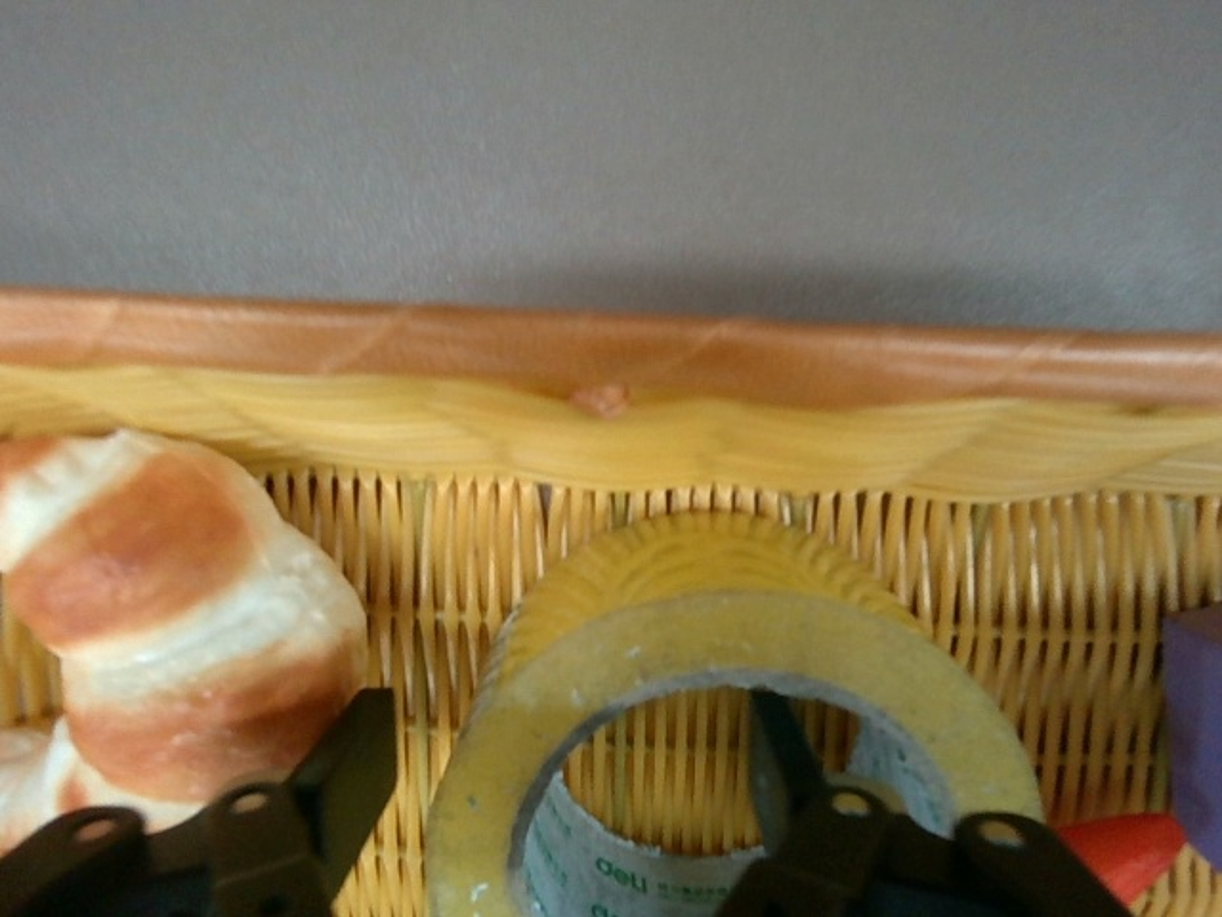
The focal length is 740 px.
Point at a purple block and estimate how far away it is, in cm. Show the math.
Location: (1194, 631)
Endpoints: (1192, 612), (1192, 843)
Span in pixels = 843 - 612 = 231 px
Physical span: about 5.1 cm
Depth = focal length * physical span / span in pixels = 740 * 5.1 / 231 = 16.3 cm
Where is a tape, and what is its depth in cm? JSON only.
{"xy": [676, 602], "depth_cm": 11.9}
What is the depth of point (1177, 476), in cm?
14.5
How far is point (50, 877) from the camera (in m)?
0.092
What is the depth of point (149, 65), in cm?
15.5
